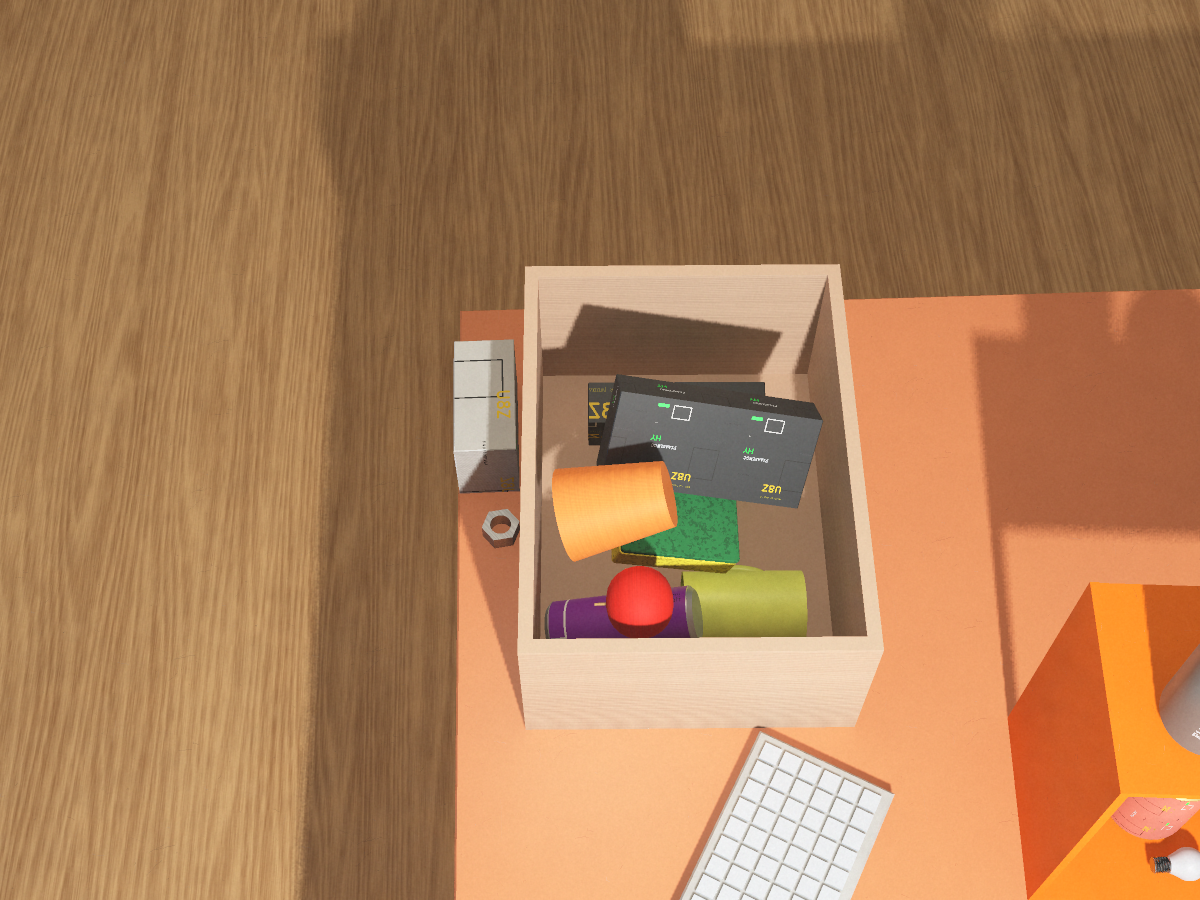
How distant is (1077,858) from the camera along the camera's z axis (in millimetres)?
1339

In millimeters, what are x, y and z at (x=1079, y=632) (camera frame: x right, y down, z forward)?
(373, 142, 1200)

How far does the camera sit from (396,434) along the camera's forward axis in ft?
7.82

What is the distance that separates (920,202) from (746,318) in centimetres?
121.1

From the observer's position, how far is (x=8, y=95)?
9.041 ft

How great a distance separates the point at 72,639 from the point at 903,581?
4.182 ft

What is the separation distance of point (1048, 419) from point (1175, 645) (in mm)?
469

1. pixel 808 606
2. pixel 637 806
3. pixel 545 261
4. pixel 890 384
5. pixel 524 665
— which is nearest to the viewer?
pixel 524 665

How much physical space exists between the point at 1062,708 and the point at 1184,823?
0.19 m

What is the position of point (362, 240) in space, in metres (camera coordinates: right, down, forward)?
(-0.397, -0.351, 2.584)

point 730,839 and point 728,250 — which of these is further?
point 728,250

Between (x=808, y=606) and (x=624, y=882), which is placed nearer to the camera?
(x=624, y=882)

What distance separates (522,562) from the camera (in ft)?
4.28

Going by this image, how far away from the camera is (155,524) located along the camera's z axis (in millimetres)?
2301

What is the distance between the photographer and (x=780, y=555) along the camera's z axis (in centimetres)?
149.8

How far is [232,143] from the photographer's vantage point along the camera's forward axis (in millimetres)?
2697

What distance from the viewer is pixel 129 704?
2.15m

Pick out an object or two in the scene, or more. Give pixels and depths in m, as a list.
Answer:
- cup (611,505): 1.302 m
